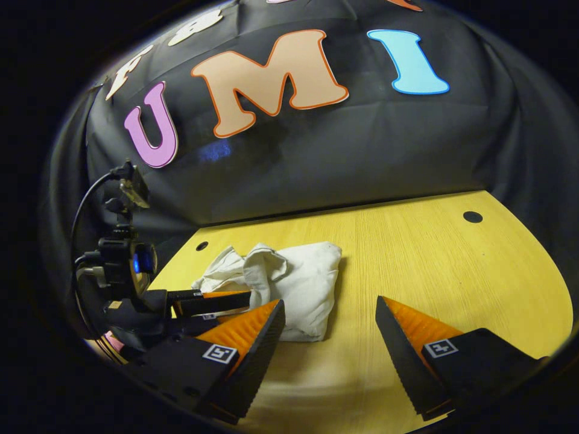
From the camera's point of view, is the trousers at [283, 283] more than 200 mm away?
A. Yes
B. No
A. Yes

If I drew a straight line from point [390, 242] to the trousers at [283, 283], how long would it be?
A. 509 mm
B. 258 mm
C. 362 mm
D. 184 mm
B. 258 mm

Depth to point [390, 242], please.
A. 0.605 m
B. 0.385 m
B. 0.385 m

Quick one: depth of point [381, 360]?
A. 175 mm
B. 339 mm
A. 175 mm

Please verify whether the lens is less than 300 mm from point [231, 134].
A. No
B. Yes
A. No

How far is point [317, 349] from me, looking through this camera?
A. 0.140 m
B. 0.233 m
B. 0.233 m

